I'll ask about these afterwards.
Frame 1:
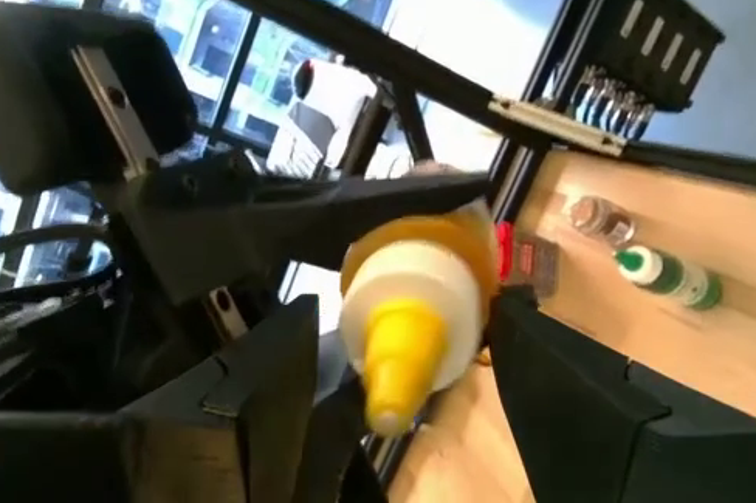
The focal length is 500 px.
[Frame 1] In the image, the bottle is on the right.
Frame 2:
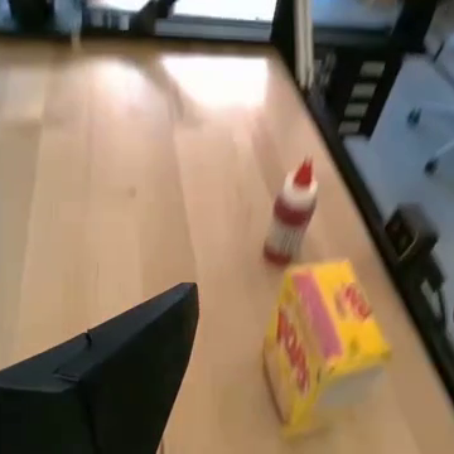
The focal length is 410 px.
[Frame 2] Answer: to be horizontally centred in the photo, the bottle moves left.
